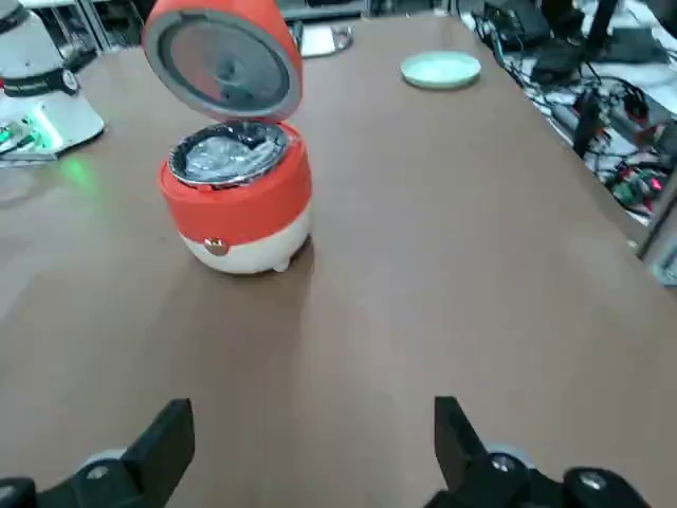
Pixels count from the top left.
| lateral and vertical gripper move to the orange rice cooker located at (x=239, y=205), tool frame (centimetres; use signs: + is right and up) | [-10, 7] |
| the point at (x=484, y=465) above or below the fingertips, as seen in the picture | below |
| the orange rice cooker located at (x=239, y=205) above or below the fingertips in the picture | above |
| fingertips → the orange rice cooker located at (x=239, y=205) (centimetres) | 32 |
